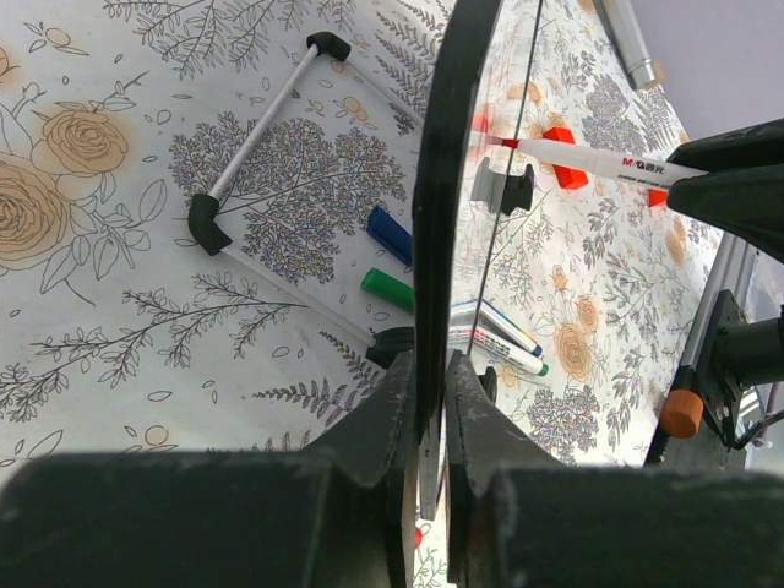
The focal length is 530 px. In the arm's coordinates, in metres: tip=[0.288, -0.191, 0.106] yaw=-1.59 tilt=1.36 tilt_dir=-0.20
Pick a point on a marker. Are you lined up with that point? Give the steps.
Marker: pixel (497, 346)
Spot straight below the gripper: (278, 418)
Gap right in the picture ≈ 0.128 m
Gap up in the picture ≈ 0.059 m
Picture right, in the arm's axes = (cos(yaw), sin(yaw)) = (cos(-1.59), sin(-1.59)) = (-0.019, -1.000)
Picture up, in the arm's axes = (-sin(yaw), cos(yaw)) = (1.000, -0.019)
Move = gap right × picture right + gap up × picture up = 0.128 × (-0.019, -1.000) + 0.059 × (1.000, -0.019) = (0.057, -0.129) m
Goal = tip + move = (0.288, -0.191) + (0.057, -0.129) = (0.345, -0.320) m
Length of the move = √(0.057² + (-0.129)²) = 0.141 m
Lined up (within 0.02 m)? 0.141 ≥ 0.02, so no
